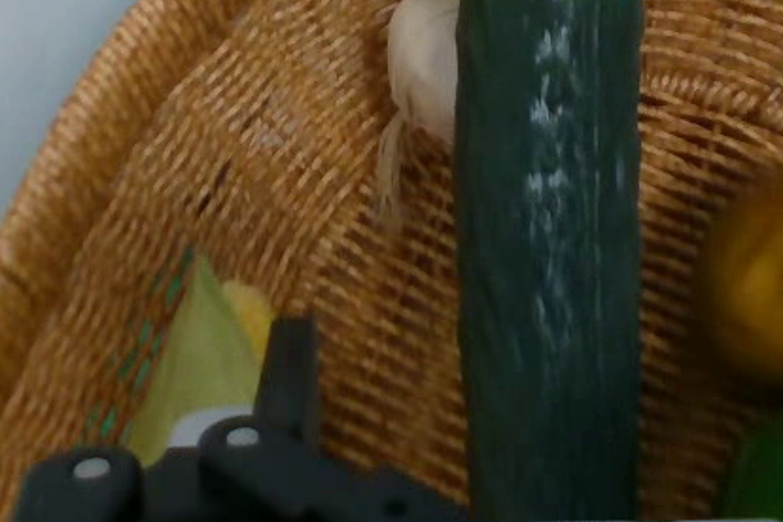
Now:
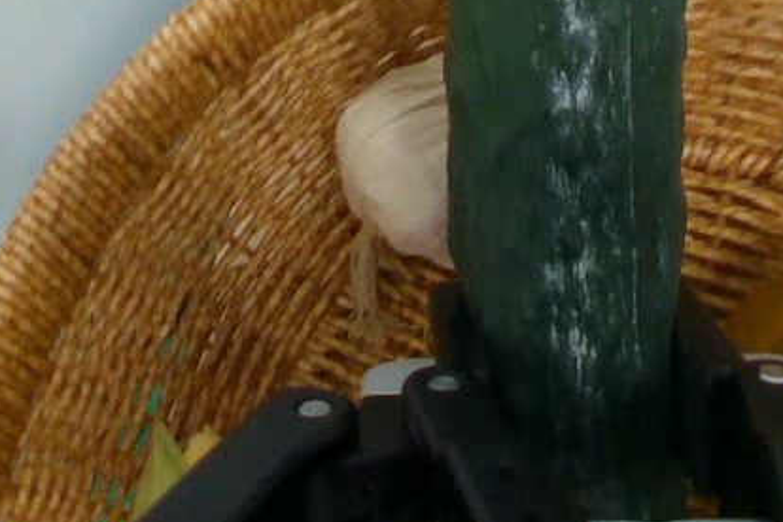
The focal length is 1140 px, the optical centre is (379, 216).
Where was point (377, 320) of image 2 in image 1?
[396, 207]
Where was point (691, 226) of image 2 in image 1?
[682, 149]
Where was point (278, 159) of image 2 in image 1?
[321, 52]
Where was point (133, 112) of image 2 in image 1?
out of view
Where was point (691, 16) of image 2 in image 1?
out of view
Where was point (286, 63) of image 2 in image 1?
out of view
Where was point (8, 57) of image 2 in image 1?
out of view
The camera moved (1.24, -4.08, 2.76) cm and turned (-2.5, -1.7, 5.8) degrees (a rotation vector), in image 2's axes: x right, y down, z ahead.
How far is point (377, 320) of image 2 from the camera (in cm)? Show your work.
Same point in image 1: (396, 207)
Lens distortion: small
Corrected for the turn = (396, 207) rotated by (2.5, 1.7, -5.8) degrees = (426, 154)
Parallax in y = 154 − 320 = -166 px
Pixels from centre = 154 − 216 = -62 px
Depth = (focal length × move down − pixels from centre × move ahead) ÷ parallax = (1140 × (-4.08) − (-62) × 2.76) ÷ (-166) = (-4651.2 − (-171.12)) ÷ (-166) = -4480.08 ÷ (-166) = 27.0 cm
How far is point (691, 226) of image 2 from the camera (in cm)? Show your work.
Same point in image 1: (682, 149)
Lens distortion: small
Corrected for the turn = (682, 149) rotated by (2.5, 1.7, -5.8) degrees = (709, 66)
Parallax in y = 66 − 226 = -160 px
Pixels from centre = 66 − 216 = -150 px
Depth = (focal length × move down − pixels from centre × move ahead) ÷ parallax = (1140 × (-4.08) − (-150) × 2.76) ÷ (-160) = (-4651.2 − (-414)) ÷ (-160) = -4237.2 ÷ (-160) = 26.5 cm
